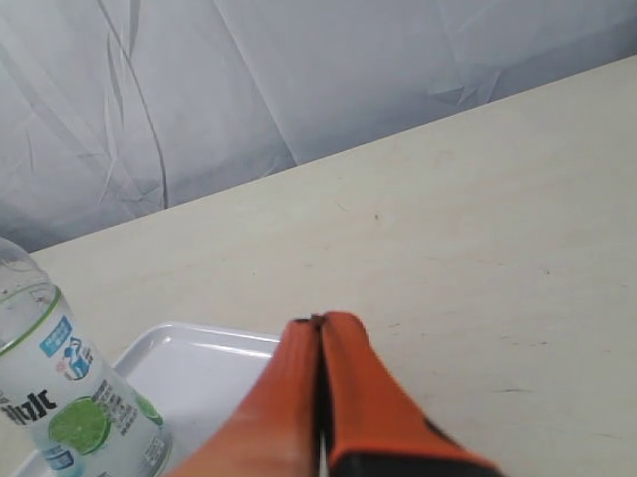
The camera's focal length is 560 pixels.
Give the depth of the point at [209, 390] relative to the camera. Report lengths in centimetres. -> 43.2 cm.
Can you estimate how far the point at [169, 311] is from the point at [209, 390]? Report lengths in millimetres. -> 134 mm.
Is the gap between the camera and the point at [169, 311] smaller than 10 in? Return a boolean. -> False
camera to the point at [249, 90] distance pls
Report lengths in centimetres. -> 68.0 cm.
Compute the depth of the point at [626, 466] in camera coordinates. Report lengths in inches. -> 10.8 in.
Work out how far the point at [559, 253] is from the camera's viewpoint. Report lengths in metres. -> 0.401 m.
